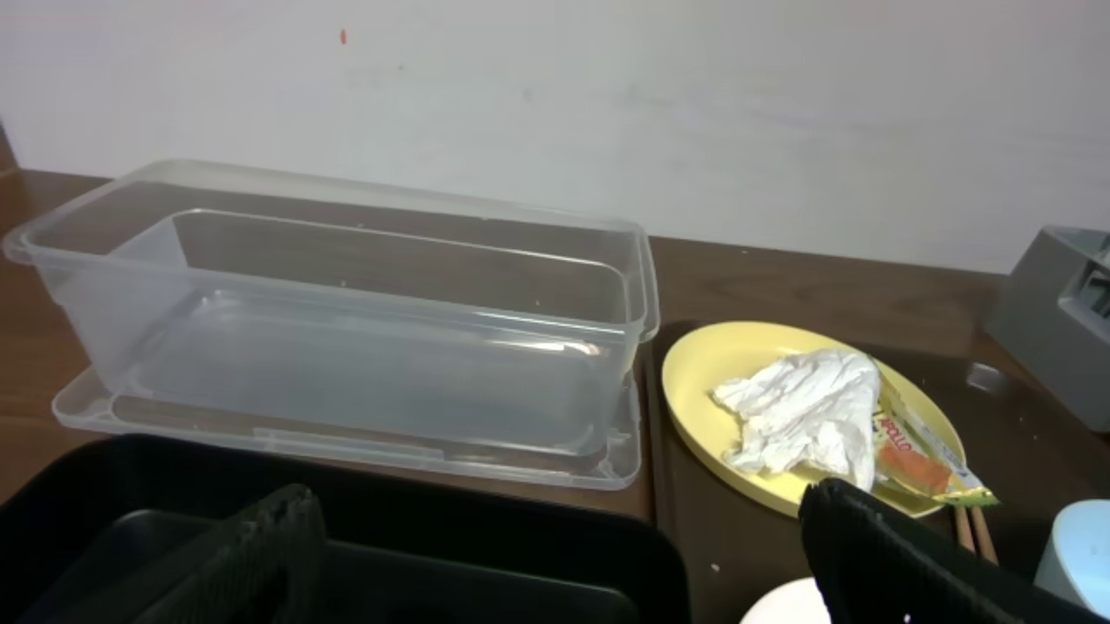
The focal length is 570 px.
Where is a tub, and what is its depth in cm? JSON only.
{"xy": [347, 312], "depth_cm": 26.9}
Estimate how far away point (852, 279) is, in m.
0.578
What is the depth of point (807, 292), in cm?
54.3
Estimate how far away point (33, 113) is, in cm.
54.6
